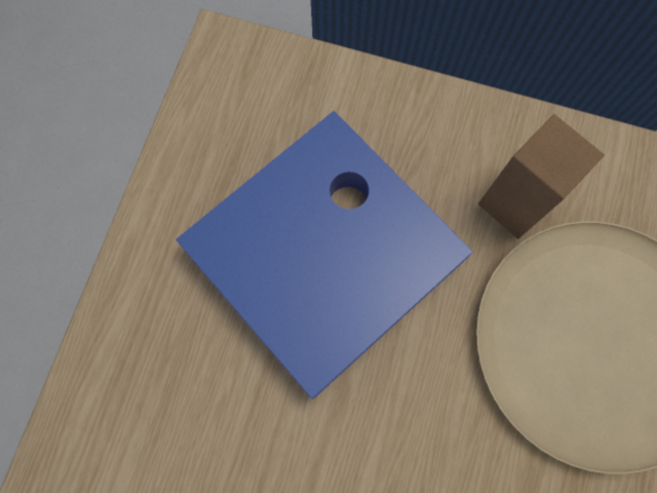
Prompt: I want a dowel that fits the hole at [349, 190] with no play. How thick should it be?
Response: 3.1 centimetres

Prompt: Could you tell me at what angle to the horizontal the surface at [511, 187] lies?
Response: 90°

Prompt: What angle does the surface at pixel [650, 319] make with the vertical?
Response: 90°

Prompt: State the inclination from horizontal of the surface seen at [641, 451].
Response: 24°

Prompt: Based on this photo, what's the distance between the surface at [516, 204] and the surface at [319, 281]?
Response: 15.8 centimetres

